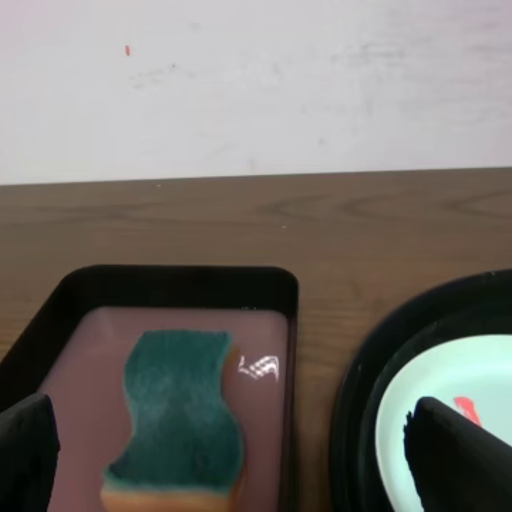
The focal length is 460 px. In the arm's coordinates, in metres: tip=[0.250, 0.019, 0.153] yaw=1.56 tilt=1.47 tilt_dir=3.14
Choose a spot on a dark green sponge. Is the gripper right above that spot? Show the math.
Dark green sponge: at (182, 455)
Going straight down, the gripper lands: below the picture
Gap right in the picture ≈ -0.035 m
Gap up in the picture ≈ 0.085 m
Picture right, in the arm's axes = (cos(yaw), sin(yaw)) = (cos(1.56), sin(1.56)) = (0.011, 1.000)
Picture up, in the arm's axes = (-sin(yaw), cos(yaw)) = (-1.000, 0.011)
Move = gap right × picture right + gap up × picture up = -0.035 × (0.011, 1.000) + 0.085 × (-1.000, 0.011) = (-0.085, -0.034) m
New position = tip + move = (0.250, 0.019) + (-0.085, -0.034) = (0.165, -0.015) m
Length of the move = √((-0.085)² + (-0.034)²) = 0.092 m
Lined up (within 0.02 m)? 0.092 ≥ 0.02, so no
